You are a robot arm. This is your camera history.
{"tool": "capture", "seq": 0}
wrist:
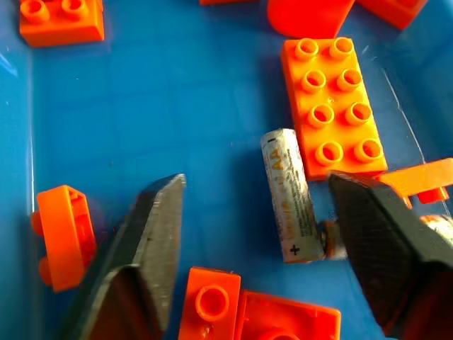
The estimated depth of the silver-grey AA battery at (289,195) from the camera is 9.8 cm.
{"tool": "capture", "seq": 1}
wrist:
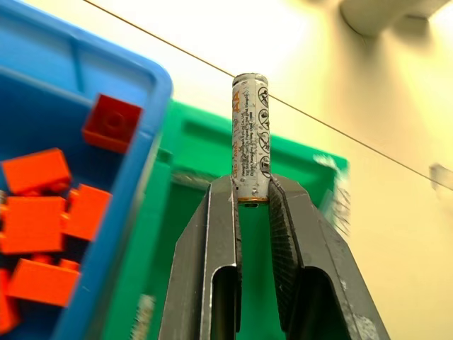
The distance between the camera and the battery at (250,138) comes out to 10.0 cm.
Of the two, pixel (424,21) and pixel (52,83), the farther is pixel (424,21).
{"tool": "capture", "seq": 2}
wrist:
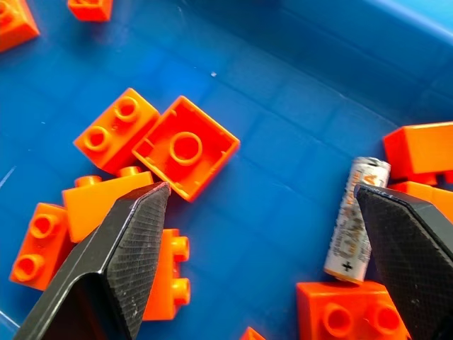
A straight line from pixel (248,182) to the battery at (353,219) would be 4.7 cm long.
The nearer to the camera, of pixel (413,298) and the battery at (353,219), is pixel (413,298).
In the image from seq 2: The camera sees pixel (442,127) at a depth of 11.7 cm.
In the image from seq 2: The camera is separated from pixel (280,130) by 13.4 cm.
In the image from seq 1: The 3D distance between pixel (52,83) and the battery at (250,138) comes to 16.4 cm.
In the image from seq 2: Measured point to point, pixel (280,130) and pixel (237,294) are 7.7 cm apart.
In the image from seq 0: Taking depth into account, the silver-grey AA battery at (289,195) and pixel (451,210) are 7.0 cm apart.
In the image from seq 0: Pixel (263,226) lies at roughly 10.7 cm from the camera.
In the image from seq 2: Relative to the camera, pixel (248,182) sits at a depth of 12.9 cm.
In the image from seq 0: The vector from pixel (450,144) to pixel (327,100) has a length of 5.7 cm.
